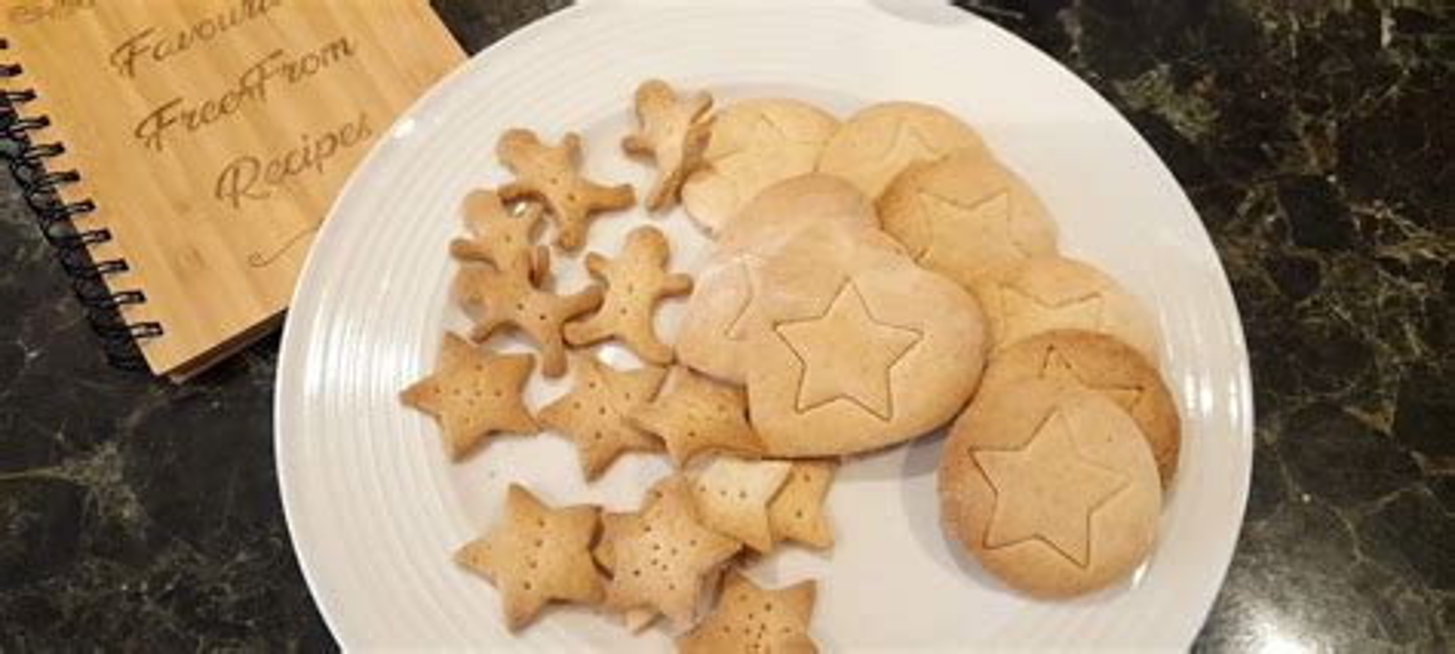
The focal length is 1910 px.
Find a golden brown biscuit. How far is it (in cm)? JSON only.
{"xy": [1051, 486], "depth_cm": 51.2}
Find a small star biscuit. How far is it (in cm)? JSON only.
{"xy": [535, 557], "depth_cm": 52.7}
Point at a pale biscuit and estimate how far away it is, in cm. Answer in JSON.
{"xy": [861, 357], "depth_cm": 53.1}
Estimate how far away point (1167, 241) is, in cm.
57.0
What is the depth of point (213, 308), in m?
0.575
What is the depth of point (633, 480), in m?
0.549
